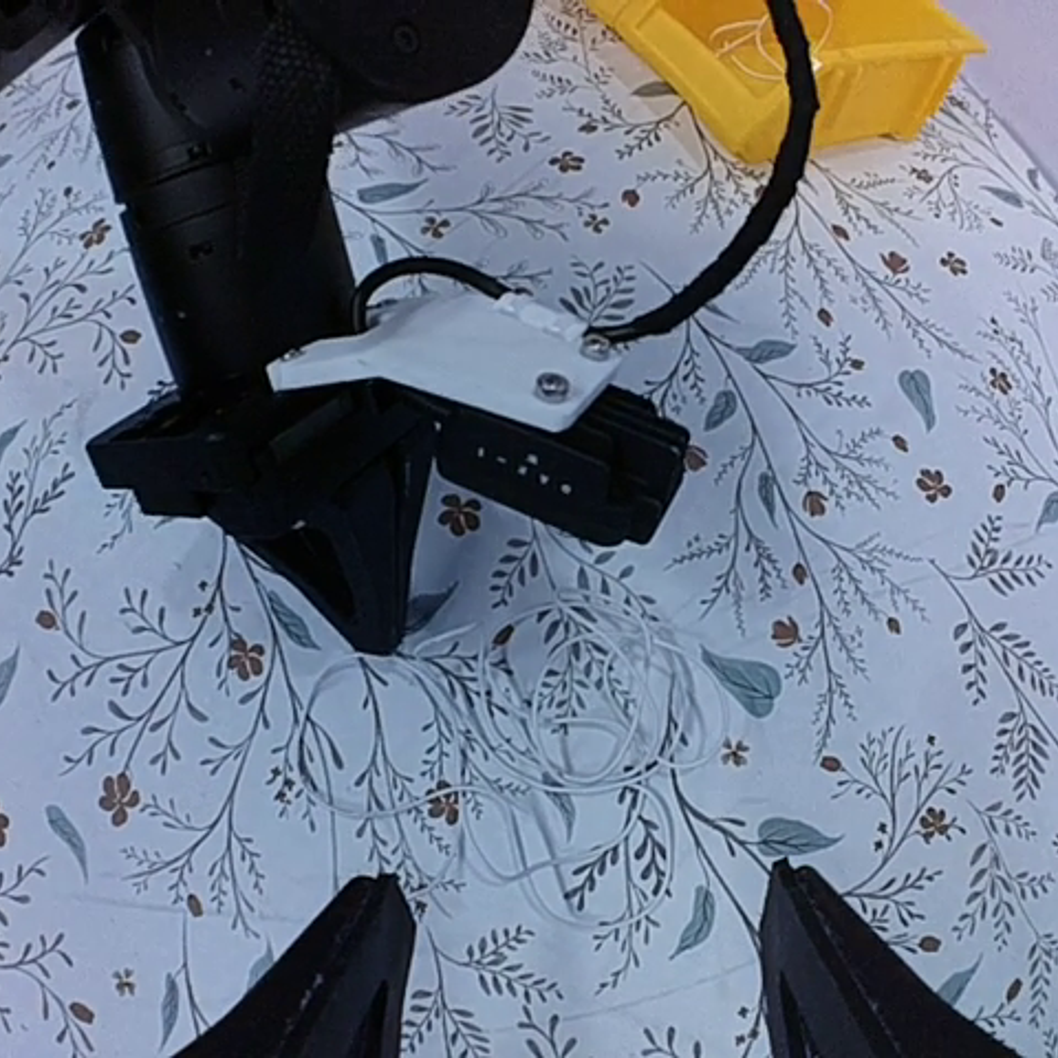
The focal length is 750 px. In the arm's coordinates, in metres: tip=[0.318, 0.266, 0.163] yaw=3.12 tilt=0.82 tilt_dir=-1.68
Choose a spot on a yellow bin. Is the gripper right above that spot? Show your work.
Yellow bin: pixel (889, 56)
Where the gripper would land: (537, 851)
Error right in the picture ≈ 0.171 m
Error up in the picture ≈ 0.343 m
Picture right, in the arm's axes = (cos(yaw), sin(yaw)) = (cos(3.12), sin(3.12)) = (-1.000, 0.022)
Picture up, in the arm's axes = (-sin(yaw), cos(yaw)) = (-0.022, -1.000)
Move = error right * picture right + error up * picture up = 0.171 * (-1.000, 0.022) + 0.343 * (-0.022, -1.000) = (-0.179, -0.339) m
Goal = tip + move = (0.318, 0.266) + (-0.179, -0.339) = (0.139, -0.073) m
Length of the move = sqrt((-0.179)^2 + (-0.339)^2) = 0.383 m
Lined up (within 0.02 m)? 0.383 >= 0.02, so no
